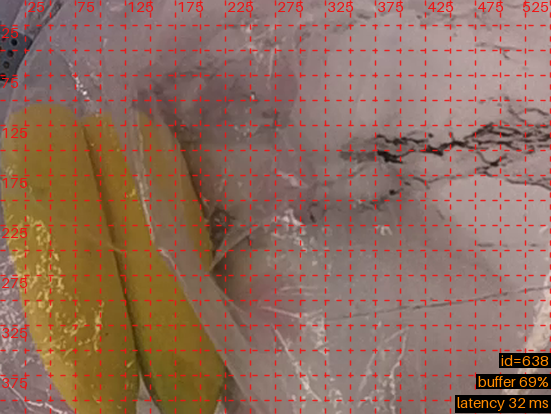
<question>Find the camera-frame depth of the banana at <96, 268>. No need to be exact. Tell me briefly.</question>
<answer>It's 5 in away.</answer>
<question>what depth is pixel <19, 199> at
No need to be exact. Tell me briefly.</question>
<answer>Pixel <19, 199> sits about 5 in away.</answer>
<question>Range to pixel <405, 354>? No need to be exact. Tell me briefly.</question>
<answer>Somewhere near 4 in.</answer>
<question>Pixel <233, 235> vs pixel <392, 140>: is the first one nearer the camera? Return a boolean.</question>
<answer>False</answer>
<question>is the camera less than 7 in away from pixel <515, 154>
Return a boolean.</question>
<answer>True</answer>
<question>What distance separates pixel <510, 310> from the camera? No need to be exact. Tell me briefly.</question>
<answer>That's 4 in.</answer>
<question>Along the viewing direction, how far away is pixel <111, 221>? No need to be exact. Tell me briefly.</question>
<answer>That's 5 in.</answer>
